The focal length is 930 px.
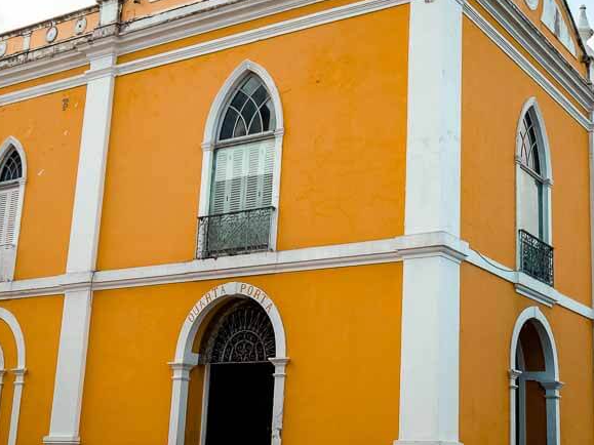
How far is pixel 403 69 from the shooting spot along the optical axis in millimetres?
14577

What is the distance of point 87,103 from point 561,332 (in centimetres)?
1034

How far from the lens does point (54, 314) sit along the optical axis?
18.4 metres

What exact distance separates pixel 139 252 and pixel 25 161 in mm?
4162

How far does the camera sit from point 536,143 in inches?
691

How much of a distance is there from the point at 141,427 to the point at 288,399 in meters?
3.23

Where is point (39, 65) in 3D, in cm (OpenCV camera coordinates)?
(-528, -328, 2024)

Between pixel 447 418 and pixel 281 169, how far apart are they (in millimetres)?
5162

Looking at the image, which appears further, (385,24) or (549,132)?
(549,132)

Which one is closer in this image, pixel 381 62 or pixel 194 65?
pixel 381 62

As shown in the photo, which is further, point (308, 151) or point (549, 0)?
point (549, 0)

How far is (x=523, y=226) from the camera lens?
54.4ft

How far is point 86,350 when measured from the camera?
17.7m

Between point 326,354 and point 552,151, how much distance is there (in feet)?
21.9

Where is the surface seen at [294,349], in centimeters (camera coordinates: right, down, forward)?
(-1, 199, 1477)

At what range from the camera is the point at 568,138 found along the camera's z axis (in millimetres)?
18898

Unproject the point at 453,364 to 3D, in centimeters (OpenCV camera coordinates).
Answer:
(227, 205, 1330)

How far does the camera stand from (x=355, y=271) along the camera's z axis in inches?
565

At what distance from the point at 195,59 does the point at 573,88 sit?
7783 mm

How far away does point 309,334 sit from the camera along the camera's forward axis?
1464cm

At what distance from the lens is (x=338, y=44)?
51.2ft
